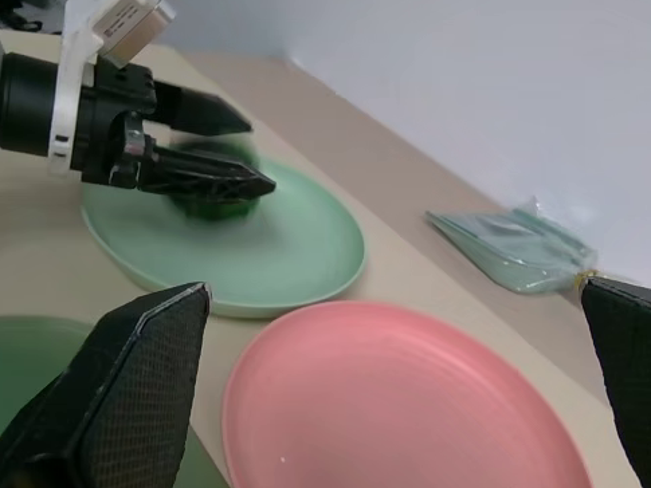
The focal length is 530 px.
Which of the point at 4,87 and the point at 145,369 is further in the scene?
the point at 4,87

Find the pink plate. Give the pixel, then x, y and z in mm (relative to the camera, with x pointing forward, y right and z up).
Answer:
(415,457), at (277, 48, -115)

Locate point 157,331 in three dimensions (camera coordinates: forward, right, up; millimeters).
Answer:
(77, -24, -13)

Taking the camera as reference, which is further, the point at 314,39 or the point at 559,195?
the point at 314,39

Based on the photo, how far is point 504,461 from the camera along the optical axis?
28.4cm

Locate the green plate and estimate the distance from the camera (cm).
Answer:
(308, 250), 40.8 cm

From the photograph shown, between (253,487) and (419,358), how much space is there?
14.6cm

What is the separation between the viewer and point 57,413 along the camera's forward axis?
0.061 metres

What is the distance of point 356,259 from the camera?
0.409 m

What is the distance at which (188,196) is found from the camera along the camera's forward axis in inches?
13.12

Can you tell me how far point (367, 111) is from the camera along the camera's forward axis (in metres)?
0.724

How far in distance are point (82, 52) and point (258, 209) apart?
0.650ft

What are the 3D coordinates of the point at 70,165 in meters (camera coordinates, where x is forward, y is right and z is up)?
(0.279, -0.132, 0.041)

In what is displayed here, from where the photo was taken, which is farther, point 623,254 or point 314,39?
point 314,39

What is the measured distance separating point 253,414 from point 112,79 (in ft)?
0.607

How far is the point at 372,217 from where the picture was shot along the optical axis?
0.498 m

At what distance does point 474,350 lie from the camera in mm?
340

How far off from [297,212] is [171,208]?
106 millimetres

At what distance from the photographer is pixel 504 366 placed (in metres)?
0.336
